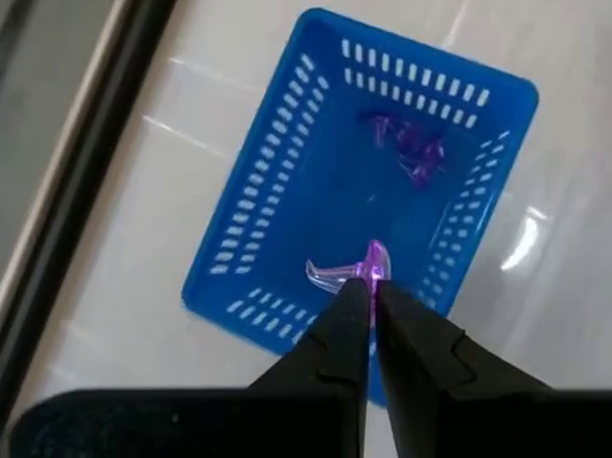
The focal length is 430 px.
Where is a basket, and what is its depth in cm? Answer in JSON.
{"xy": [321, 194], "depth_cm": 24.8}
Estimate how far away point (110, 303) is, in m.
0.271
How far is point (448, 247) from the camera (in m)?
0.209
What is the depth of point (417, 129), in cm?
24.0
